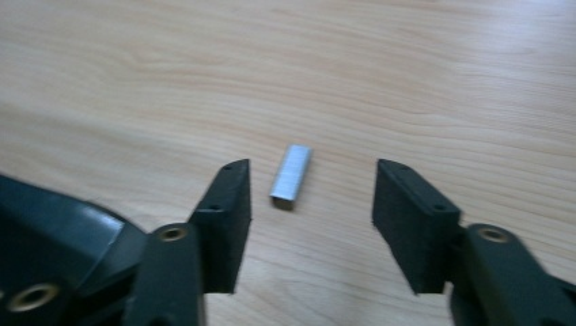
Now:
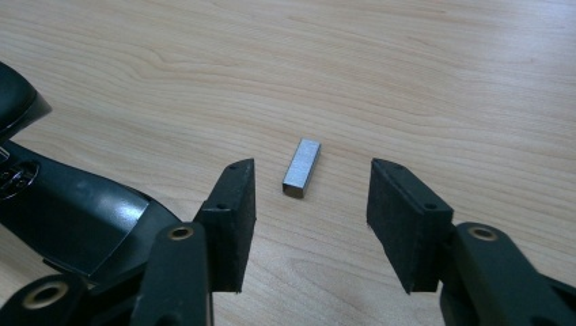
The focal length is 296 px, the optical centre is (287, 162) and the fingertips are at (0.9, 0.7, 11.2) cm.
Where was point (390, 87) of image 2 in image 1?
[383, 84]
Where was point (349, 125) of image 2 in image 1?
[341, 127]
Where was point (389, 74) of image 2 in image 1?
[381, 69]
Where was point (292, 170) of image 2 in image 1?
[280, 179]
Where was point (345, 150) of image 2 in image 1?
[338, 154]
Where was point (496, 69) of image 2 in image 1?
[493, 62]
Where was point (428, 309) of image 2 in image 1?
out of view
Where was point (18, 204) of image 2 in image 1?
out of view
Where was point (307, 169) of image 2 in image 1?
[297, 177]
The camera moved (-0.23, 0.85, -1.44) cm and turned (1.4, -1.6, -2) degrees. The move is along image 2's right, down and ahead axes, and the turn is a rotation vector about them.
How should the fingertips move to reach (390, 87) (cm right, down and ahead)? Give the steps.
In image 1: (383, 84)
Lens distortion: small
Corrected for the turn = (383, 84) rotated by (-1.4, 1.6, 2) degrees = (394, 95)
Disparity in y = 95 - 87 = 8 px, too small to triangulate
Estimated depth: about 22.1 cm
Right of the camera = (x - centre x) * depth / focal length = (390 - 287) * 22.1 / 296 = 7.7 cm
Down from the camera = (y - centre y) * depth / focal length = (87 - 162) * 22.1 / 296 = -5.6 cm
Offset = (right, down, depth) - fingertips = (7.7, -5.6, 22.1) - (0.9, 0.7, 11.2) = (6.8, -6.3, 10.9) cm
Is that point where the fingertips would close? no
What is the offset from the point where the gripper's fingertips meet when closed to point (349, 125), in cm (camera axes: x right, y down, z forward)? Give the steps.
In image 1: (341, 127)
Lens distortion: small
Corrected for the turn = (341, 127) rotated by (-1.4, 1.6, 2) degrees = (351, 136)
Disparity in y = 136 - 125 = 11 px
Pixels from centre = 136 - 162 = -26 px
Depth = (focal length * move down - pixels from centre * move ahead) / disparity = (296 * 0.85 - (-26) * (-1.44)) / 11 = (251.6 - 37.44) / 11 = 214.16 / 11 = 19.5 cm
Right of the camera = (x - centre x) * depth / focal length = (349 - 287) * 19.5 / 296 = 4.1 cm
Down from the camera = (y - centre y) * depth / focal length = (125 - 162) * 19.5 / 296 = -2.4 cm
Offset = (right, down, depth) - fingertips = (4.1, -2.4, 19.5) - (0.9, 0.7, 11.2) = (3.2, -3.1, 8.3) cm
Is that point where the fingertips would close? no
